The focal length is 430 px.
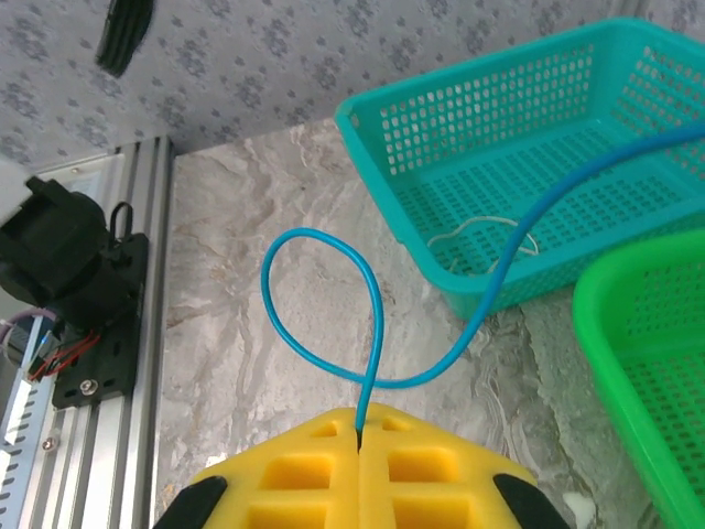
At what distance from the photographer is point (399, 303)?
398mm

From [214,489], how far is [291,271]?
38.2 cm

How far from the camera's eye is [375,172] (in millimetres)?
358

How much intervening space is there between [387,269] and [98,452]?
0.294 meters

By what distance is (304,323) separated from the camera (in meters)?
0.399

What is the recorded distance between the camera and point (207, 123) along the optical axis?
644 mm

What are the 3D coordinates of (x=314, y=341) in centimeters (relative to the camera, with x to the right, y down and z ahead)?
(-3.5, 6.8, 38.6)

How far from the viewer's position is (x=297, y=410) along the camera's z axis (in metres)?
0.347

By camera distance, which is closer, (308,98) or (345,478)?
(345,478)

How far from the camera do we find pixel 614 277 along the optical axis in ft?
0.907

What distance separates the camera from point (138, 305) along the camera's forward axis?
43.2cm

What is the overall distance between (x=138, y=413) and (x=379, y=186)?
0.281 metres

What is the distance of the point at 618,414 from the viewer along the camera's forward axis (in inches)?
8.89

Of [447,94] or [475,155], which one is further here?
[475,155]

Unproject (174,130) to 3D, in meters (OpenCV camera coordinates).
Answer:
(-0.268, -0.201, 0.639)

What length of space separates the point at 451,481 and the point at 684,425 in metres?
0.322

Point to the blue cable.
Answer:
[375,320]

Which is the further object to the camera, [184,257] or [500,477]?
[184,257]
